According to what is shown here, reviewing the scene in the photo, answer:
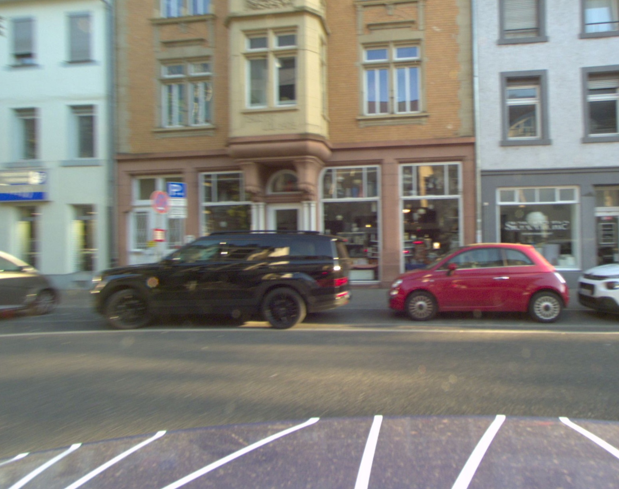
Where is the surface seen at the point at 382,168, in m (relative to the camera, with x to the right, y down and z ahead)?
(2.34, -2.34, 10.81)

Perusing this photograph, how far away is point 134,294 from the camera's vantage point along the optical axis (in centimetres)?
707

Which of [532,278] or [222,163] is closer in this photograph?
[532,278]

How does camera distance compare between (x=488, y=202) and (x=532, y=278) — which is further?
(x=488, y=202)

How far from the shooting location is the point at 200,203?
1280 cm

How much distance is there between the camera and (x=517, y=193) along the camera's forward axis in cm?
970

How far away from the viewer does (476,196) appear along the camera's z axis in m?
9.93

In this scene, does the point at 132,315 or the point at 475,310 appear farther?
the point at 132,315

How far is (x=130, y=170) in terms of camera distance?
43.8ft

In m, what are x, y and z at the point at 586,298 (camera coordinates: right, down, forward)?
(5.45, 1.07, 6.20)

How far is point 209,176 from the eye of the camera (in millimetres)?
12659

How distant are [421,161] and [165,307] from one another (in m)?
7.75

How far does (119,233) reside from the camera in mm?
13536

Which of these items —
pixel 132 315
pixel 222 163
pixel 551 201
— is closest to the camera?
pixel 132 315

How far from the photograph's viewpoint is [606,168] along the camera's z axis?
8.85 meters

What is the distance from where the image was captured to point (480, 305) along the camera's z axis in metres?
6.26

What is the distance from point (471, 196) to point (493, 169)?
1037mm

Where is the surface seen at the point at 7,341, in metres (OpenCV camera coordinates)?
(-5.12, 1.69, 7.58)

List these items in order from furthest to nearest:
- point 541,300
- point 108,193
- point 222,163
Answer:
point 108,193
point 222,163
point 541,300

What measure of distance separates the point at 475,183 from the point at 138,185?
38.1ft

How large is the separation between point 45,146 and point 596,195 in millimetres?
18265

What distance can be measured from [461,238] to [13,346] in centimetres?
1012

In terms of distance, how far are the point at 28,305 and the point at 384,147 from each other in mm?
9430
